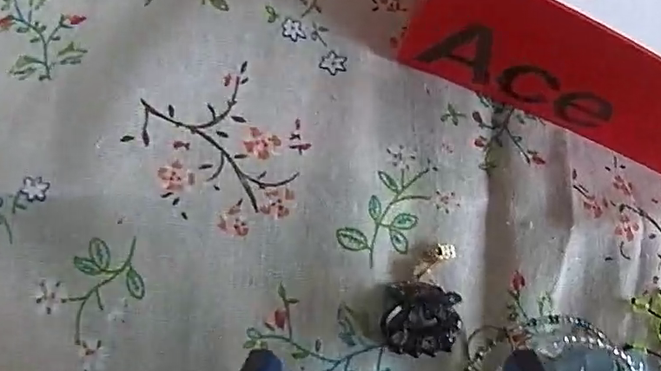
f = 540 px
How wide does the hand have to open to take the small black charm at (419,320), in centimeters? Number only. 2.3
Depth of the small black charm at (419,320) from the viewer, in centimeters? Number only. 14.9
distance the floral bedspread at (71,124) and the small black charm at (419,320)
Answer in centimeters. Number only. 12.0
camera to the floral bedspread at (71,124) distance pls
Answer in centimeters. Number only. 13.9
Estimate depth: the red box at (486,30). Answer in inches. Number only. 6.2
